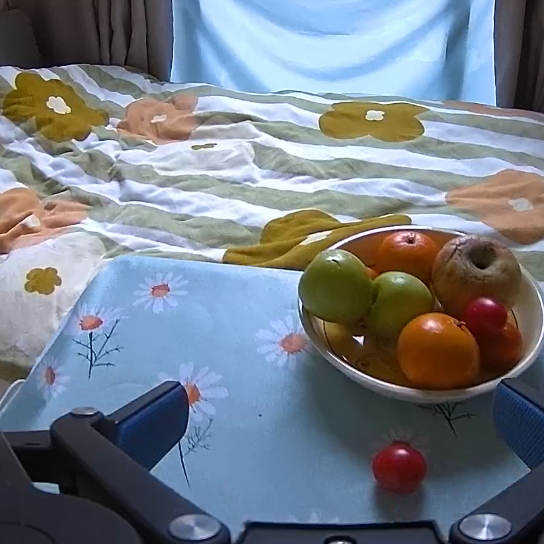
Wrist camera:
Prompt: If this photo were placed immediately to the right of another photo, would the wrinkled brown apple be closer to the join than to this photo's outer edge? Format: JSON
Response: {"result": "no"}

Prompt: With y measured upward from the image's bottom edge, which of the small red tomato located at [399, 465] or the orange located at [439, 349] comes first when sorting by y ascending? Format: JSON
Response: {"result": "the small red tomato"}

